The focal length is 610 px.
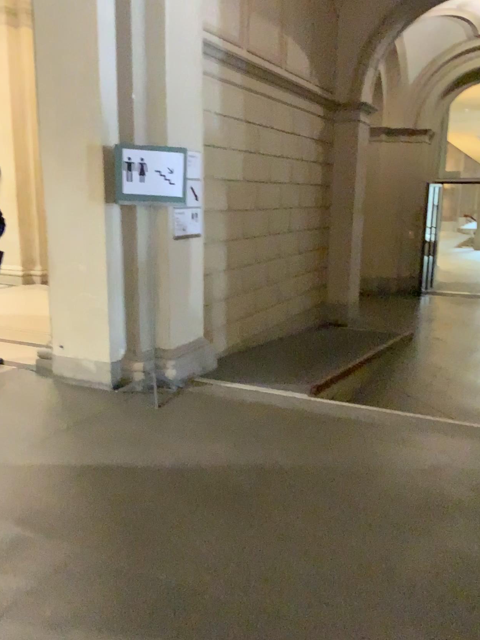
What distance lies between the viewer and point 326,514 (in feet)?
9.62

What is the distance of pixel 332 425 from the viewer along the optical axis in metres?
4.06

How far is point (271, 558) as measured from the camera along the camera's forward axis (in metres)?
2.57

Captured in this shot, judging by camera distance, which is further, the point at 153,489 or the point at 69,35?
the point at 69,35

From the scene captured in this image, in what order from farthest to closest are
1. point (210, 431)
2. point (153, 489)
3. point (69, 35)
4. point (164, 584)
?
point (69, 35), point (210, 431), point (153, 489), point (164, 584)

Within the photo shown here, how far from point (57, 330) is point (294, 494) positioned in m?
2.60

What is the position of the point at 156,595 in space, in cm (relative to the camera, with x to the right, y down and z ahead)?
(-32, 105, 232)

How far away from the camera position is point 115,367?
4764 mm

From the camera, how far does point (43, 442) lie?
3.73m

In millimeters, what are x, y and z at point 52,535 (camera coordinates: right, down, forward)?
(-836, 958, 2717)

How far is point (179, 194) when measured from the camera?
4.41 m

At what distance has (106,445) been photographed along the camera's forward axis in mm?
3702

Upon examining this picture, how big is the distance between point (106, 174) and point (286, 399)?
208 centimetres

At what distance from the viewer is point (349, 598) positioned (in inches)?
91.4

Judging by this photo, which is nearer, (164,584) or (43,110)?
(164,584)

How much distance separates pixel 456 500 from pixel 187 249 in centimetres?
273

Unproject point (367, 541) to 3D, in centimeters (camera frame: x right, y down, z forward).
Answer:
(56, 98, 271)

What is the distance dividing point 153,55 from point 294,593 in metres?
3.72

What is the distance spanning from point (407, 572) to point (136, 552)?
44.5 inches

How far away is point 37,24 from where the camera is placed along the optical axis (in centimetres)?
446

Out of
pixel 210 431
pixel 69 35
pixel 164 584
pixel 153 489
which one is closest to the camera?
pixel 164 584

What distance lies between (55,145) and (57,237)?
2.21 feet

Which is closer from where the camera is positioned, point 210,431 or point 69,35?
point 210,431
